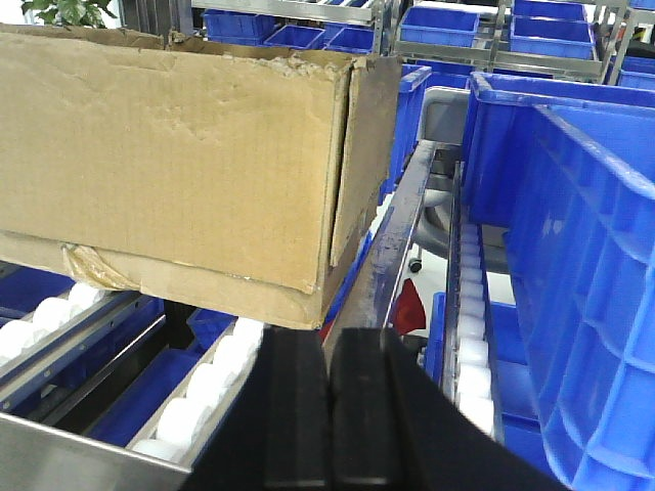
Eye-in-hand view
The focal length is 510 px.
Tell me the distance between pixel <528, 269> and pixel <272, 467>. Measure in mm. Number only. 451
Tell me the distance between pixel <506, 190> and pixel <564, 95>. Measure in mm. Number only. 202
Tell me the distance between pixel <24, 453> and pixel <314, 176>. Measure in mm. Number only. 211
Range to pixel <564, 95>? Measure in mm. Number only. 745
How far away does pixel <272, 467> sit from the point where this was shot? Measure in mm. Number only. 68
